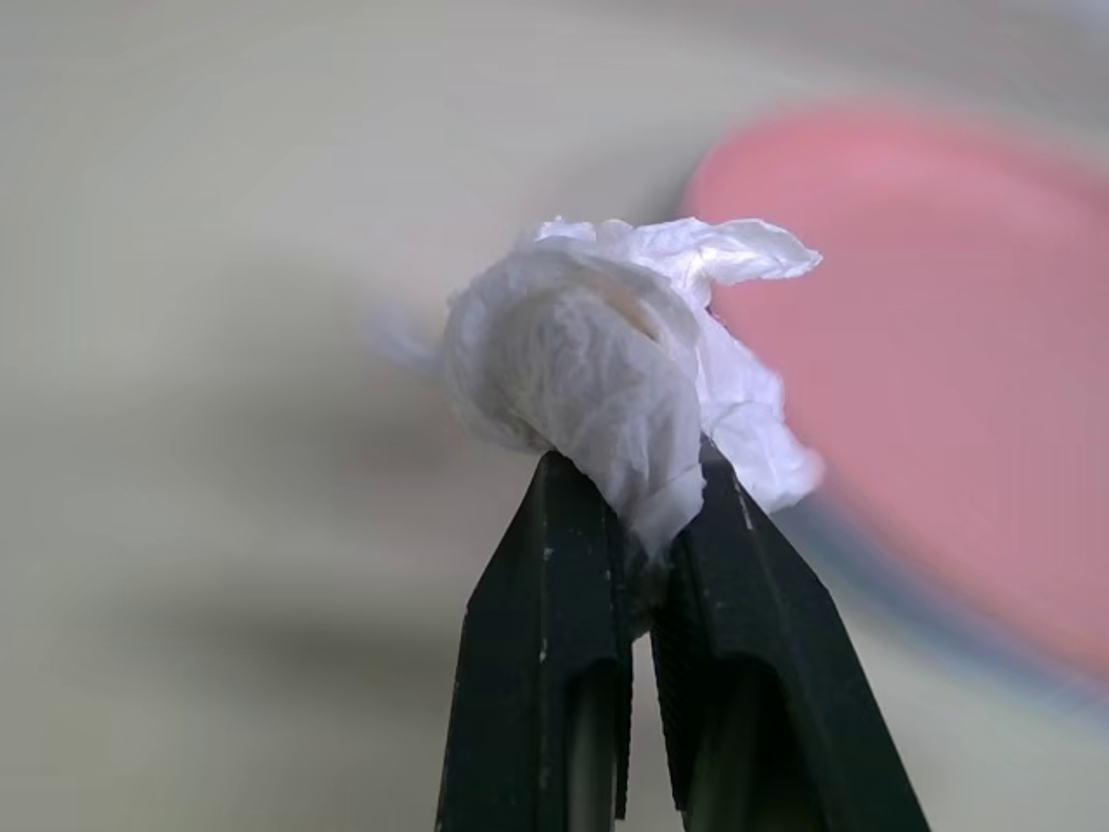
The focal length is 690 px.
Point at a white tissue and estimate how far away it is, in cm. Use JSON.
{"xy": [586, 351], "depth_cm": 7.7}
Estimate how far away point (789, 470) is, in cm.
9.6
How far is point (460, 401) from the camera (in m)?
0.096
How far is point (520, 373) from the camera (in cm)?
8.5
